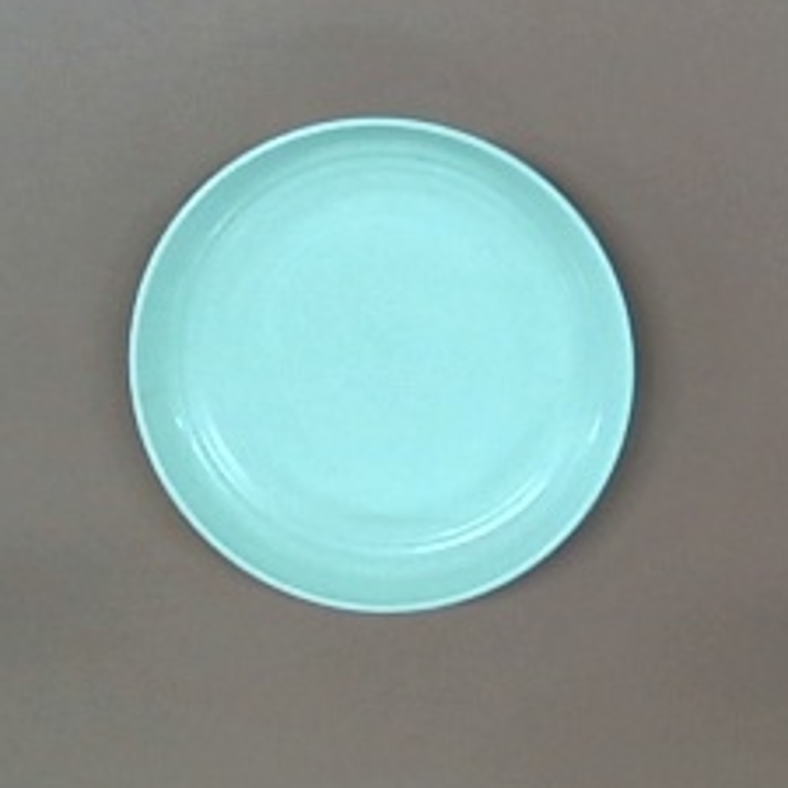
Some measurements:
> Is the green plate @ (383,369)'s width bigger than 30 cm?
no
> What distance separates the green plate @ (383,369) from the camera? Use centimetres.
55.3 cm
